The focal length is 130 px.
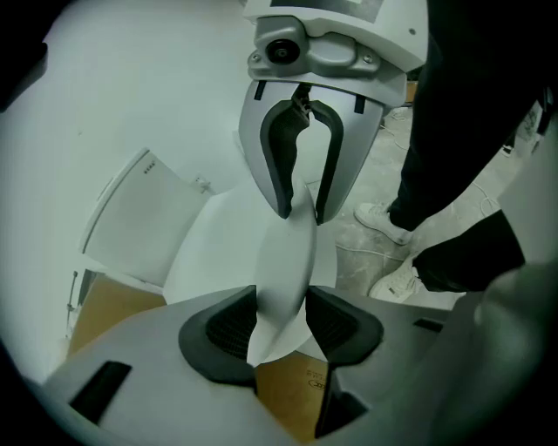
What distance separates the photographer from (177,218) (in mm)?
352

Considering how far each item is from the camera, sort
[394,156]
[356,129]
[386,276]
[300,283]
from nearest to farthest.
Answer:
1. [356,129]
2. [300,283]
3. [386,276]
4. [394,156]

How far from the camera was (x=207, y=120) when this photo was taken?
591 millimetres

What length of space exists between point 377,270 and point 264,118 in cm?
63.7

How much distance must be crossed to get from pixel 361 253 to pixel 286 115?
23.86 inches

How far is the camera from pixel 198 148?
22.88 inches

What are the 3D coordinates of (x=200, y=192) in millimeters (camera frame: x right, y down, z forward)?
(-281, -107, 415)

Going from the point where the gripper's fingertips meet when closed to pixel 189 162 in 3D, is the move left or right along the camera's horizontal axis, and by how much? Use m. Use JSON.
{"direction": "left", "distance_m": 0.467}

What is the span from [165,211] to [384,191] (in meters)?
1.014

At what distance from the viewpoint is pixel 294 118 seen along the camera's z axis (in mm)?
92

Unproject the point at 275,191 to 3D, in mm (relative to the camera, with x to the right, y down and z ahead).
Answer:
(-4, -27, 108)

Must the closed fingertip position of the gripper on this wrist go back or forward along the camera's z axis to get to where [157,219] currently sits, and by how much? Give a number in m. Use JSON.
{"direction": "forward", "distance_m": 0.193}

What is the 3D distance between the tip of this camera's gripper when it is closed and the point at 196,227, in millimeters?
359

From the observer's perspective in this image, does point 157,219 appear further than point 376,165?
No

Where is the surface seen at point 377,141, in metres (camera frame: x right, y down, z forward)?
(0.838, -0.703, 0.869)

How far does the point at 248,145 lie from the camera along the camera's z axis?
0.098m

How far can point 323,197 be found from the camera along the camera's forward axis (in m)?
0.098

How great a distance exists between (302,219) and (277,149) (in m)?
0.065

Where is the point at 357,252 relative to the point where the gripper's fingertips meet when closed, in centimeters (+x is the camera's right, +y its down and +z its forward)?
(33.9, 7.6, 42.2)

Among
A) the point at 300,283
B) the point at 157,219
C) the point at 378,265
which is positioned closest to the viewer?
the point at 300,283

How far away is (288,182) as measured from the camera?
113 millimetres

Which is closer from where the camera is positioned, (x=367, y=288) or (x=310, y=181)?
(x=367, y=288)

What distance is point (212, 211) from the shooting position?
35.6 centimetres

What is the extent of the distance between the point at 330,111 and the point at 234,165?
846mm

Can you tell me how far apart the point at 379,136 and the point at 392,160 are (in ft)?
1.300

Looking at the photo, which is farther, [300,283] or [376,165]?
[376,165]

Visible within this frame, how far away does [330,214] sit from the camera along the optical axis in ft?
0.339
